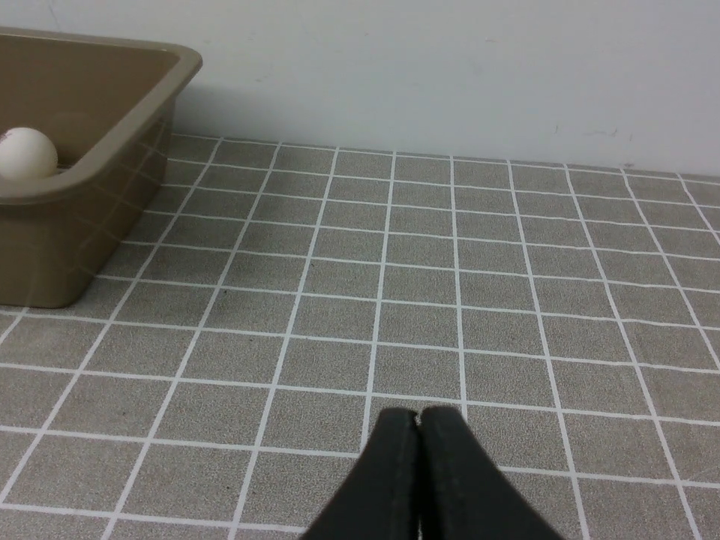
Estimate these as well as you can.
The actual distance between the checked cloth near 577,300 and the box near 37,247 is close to 309mm.
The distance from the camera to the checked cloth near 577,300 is 422mm.
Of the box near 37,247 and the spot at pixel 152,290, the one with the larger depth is the spot at pixel 152,290.
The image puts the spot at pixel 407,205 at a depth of 517mm.
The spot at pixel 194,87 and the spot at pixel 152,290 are 225mm apart.
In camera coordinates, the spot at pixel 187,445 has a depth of 319mm.
